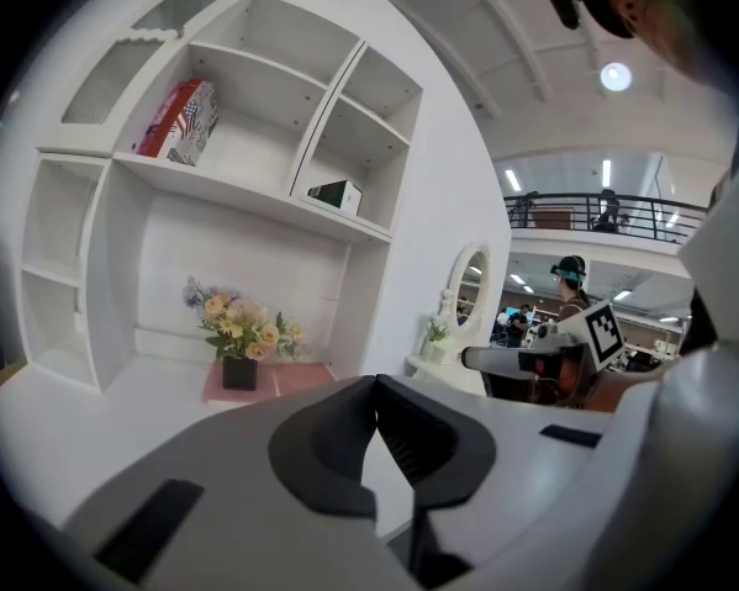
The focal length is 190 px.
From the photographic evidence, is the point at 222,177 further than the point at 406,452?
Yes

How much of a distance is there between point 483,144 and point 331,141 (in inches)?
58.44

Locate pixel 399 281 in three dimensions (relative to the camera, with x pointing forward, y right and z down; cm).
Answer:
(90.3, 14.5, -6.7)

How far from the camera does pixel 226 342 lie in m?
0.335

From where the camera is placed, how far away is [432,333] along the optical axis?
1.006 meters

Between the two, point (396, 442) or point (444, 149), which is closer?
point (396, 442)

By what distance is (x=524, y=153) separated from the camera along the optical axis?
9.176ft

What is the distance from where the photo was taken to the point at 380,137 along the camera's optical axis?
46.9cm

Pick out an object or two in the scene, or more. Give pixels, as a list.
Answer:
- pack (181, 120)

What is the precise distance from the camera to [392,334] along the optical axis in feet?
3.144

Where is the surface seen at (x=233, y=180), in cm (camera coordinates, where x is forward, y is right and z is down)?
(28.5, -27.0, -22.4)

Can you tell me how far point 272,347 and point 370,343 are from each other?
287mm

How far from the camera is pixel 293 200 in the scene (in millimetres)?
355

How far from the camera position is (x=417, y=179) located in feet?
2.733

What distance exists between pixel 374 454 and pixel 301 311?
1.661 feet

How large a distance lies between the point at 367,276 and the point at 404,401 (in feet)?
1.712

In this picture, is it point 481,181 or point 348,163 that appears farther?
point 481,181

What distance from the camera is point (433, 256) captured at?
3.322ft
